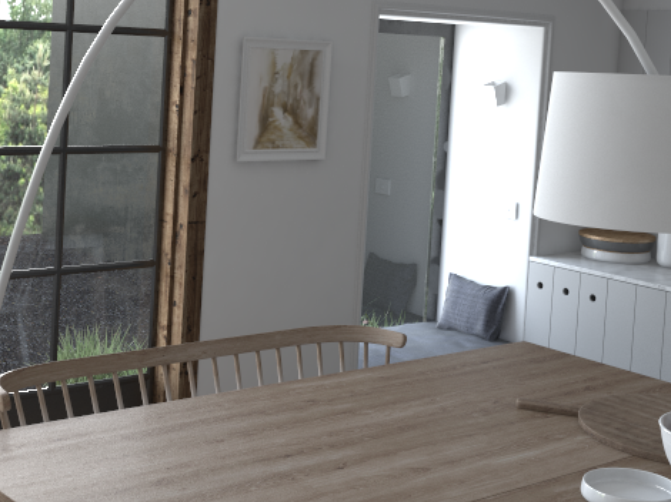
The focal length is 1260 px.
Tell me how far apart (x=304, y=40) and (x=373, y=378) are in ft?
5.47

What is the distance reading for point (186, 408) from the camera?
3.30 metres

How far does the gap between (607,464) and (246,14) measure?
2.35 m

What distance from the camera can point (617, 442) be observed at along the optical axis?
3166 mm

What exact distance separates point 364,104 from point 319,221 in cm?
52

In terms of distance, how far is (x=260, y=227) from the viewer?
490cm

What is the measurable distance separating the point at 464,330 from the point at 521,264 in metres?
0.42

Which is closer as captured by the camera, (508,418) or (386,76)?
(508,418)

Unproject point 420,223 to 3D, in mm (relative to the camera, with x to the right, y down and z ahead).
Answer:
(424, -141, 6304)

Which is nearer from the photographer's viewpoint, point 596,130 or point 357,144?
point 596,130

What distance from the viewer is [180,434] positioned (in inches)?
122

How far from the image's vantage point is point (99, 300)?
4.65 meters

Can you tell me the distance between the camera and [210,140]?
15.3ft

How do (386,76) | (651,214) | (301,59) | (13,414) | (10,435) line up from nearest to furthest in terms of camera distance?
(651,214)
(10,435)
(13,414)
(301,59)
(386,76)

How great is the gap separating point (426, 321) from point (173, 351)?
114 inches

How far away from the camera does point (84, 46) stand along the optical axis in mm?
4427

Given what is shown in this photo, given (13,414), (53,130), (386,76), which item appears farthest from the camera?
(386,76)

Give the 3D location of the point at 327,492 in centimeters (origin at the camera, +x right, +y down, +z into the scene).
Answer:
(-1, 51, 277)

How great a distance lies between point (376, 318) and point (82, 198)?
2077 mm

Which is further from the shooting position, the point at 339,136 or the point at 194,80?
the point at 339,136

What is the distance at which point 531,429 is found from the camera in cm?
329

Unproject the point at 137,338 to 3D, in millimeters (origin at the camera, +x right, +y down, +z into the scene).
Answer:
(-738, 324, 4792)

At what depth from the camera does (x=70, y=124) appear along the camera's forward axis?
4.45 metres
